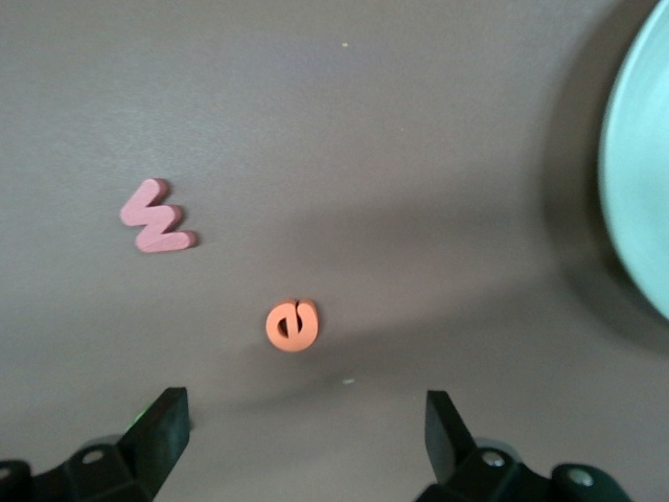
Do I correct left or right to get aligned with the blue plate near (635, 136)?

right

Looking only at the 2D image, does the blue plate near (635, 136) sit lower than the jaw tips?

no

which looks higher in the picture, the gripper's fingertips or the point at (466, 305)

the point at (466, 305)

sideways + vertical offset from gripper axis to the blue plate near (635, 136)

right 5.6 in; up 4.3 in

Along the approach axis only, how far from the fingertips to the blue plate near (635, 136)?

1.0 in

